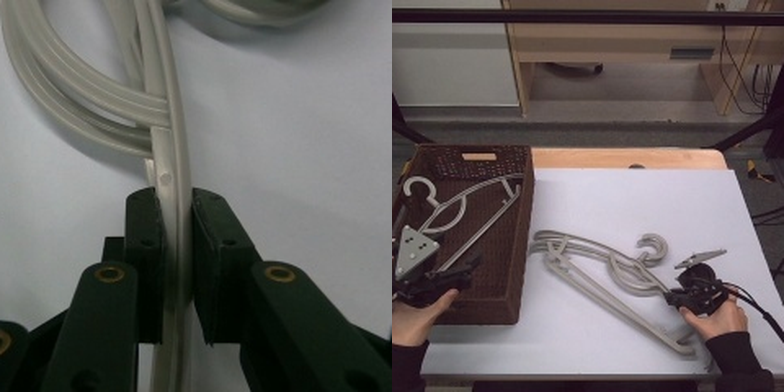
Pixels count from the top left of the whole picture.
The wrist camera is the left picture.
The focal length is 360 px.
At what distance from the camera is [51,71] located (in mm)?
110

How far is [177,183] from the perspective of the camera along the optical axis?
0.096 m

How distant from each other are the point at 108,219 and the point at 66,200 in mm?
16

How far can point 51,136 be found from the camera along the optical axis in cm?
11.8

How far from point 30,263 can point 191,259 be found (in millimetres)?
63

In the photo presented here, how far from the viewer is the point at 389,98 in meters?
0.132

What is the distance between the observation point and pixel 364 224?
122 millimetres

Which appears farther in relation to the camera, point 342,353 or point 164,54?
point 164,54

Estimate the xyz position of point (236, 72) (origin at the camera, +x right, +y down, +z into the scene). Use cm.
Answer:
(1.4, -4.5, 13.4)

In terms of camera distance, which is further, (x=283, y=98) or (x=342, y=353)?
(x=283, y=98)

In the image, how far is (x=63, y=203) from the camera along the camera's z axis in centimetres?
10.7

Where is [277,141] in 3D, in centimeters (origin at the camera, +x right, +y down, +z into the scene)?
(2.7, -1.9, 12.8)

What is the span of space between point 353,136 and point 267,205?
38 mm

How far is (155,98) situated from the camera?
100 millimetres

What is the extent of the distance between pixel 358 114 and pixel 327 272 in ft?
0.180

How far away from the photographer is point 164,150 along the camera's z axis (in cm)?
9.7

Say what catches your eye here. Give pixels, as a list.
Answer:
- hanger [167,123]
